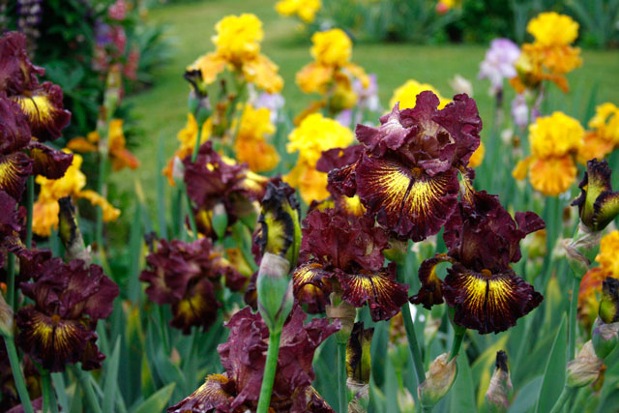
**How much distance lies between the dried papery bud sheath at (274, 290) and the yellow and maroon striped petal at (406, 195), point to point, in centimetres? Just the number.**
15.1

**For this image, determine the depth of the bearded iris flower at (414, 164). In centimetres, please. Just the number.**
75.8

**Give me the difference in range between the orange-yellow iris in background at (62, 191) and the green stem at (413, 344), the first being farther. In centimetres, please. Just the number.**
47.2

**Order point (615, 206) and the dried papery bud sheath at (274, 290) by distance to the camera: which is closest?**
dried papery bud sheath at (274, 290)

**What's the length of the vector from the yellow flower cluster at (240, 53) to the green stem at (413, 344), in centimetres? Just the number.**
77.0

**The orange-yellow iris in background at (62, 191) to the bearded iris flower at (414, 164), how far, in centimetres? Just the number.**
65.4

